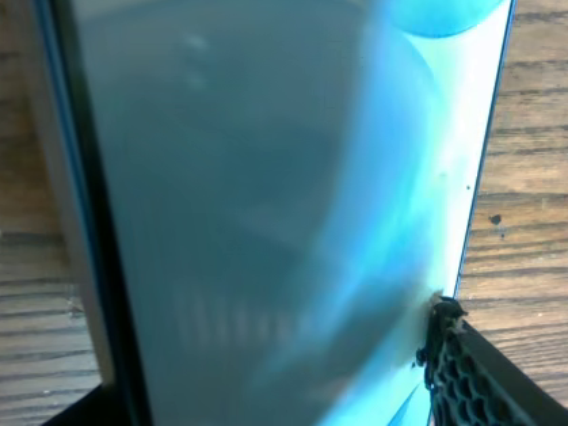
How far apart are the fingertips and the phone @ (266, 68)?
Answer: 5.9 centimeters.
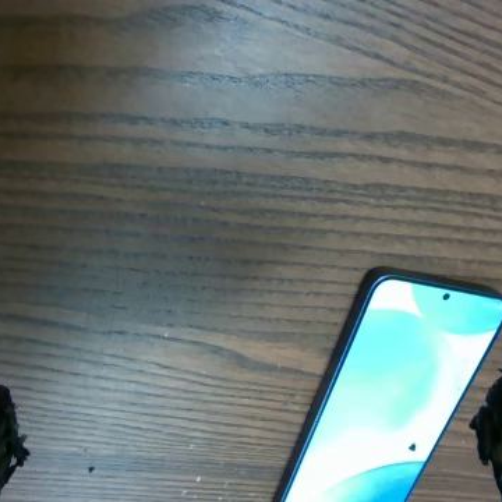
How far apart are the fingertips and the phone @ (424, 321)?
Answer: 13.8 centimeters.
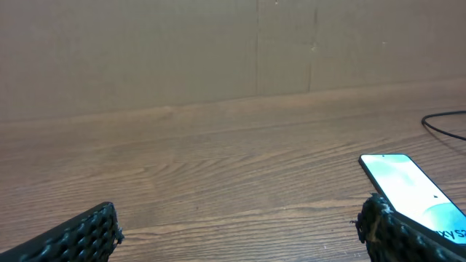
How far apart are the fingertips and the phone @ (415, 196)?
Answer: 31.3 centimeters.
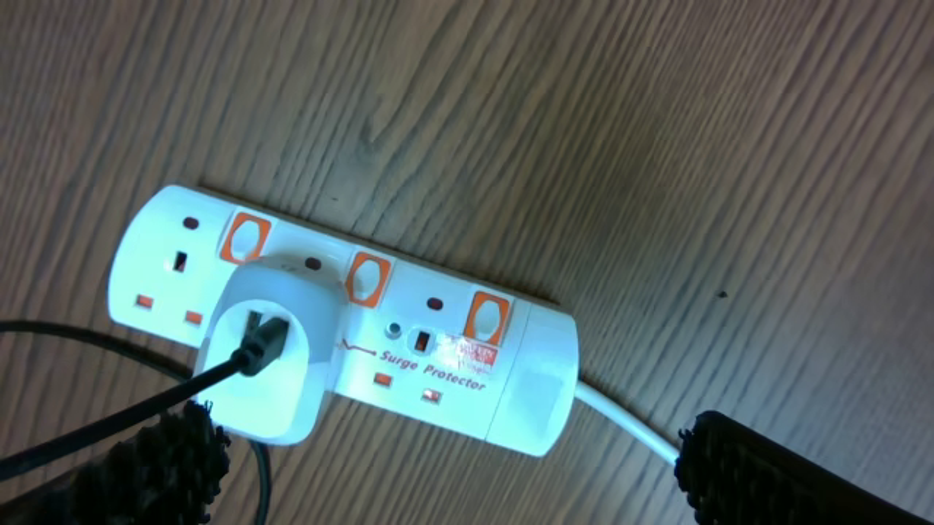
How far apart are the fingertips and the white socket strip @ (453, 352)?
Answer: 10.8 centimeters.
